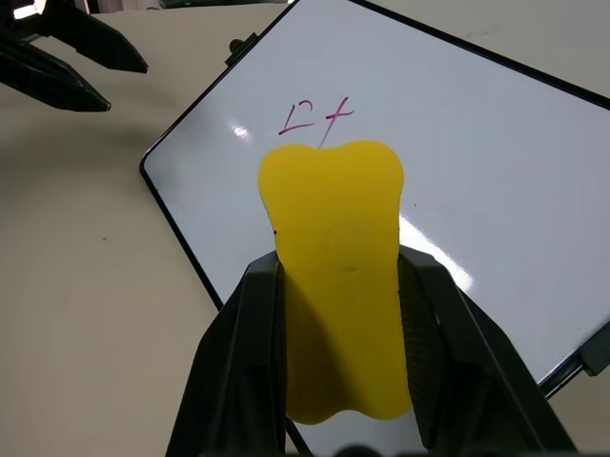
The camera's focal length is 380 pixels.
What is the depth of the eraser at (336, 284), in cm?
9.0
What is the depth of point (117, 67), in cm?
27.6
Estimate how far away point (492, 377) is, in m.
0.059
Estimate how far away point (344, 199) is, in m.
0.091
